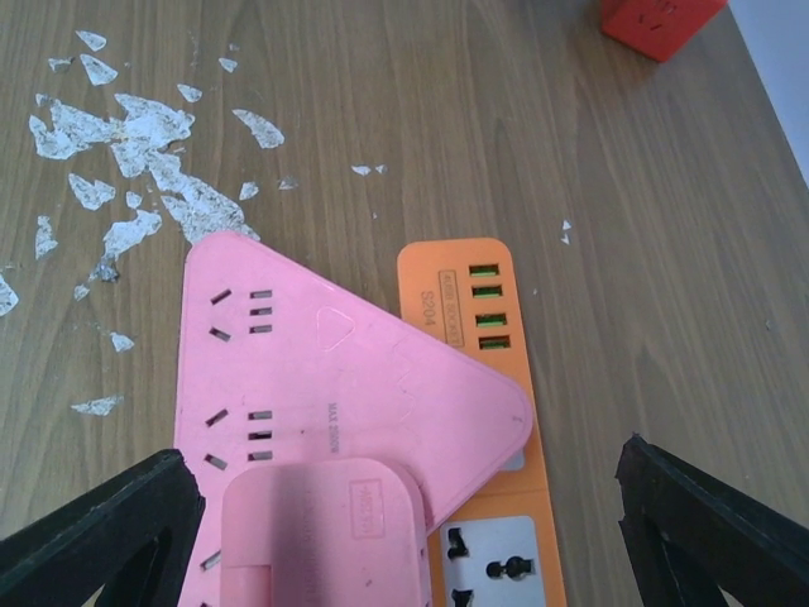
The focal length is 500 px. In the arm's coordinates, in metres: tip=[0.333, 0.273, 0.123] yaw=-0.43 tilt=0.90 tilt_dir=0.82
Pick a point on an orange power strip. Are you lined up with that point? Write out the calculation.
Orange power strip: at (459, 297)
Spot straight below the gripper: (354, 483)
Offset right in the picture ≈ 0.051 m
Offset up in the picture ≈ 0.073 m
Picture right, in the arm's axes = (cos(yaw), sin(yaw)) = (cos(-0.43), sin(-0.43)) = (0.909, -0.417)
Picture up, in the arm's axes = (-sin(yaw), cos(yaw)) = (0.417, 0.909)
Move = offset right × picture right + offset up × picture up = 0.051 × (0.909, -0.417) + 0.073 × (0.417, 0.909) = (0.077, 0.045) m
New position = tip + move = (0.333, 0.273) + (0.077, 0.045) = (0.410, 0.318) m
Length of the move = √(0.077² + 0.045²) = 0.089 m
Lined up (within 0.02 m)? 0.089 ≥ 0.02, so no
